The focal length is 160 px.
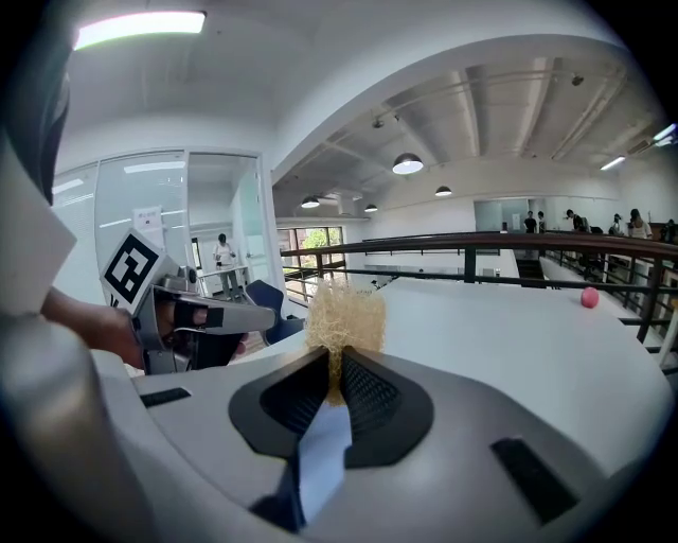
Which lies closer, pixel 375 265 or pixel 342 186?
pixel 342 186

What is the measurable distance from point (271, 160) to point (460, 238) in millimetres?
2465

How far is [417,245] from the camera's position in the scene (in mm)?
932

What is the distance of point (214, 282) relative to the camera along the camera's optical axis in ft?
11.963

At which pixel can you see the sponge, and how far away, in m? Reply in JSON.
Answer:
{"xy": [344, 315], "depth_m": 0.109}

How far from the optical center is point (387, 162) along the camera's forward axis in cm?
461.8

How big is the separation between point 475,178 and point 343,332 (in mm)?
6818

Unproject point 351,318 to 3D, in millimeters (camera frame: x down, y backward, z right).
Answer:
(37, -110, 8)

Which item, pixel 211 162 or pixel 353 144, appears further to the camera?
pixel 353 144

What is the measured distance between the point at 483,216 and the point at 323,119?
6.150 metres

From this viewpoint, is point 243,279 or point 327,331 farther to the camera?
point 243,279

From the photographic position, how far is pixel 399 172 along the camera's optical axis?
2563 millimetres

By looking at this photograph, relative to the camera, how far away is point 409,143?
11.640 ft

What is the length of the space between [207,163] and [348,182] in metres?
5.076

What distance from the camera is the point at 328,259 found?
745.4 cm

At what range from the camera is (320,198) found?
192.25 inches

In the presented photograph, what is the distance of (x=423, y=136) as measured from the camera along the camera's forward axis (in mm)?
3184

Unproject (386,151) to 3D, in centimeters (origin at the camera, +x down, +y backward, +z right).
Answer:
(-334.2, -395.0, 132.8)
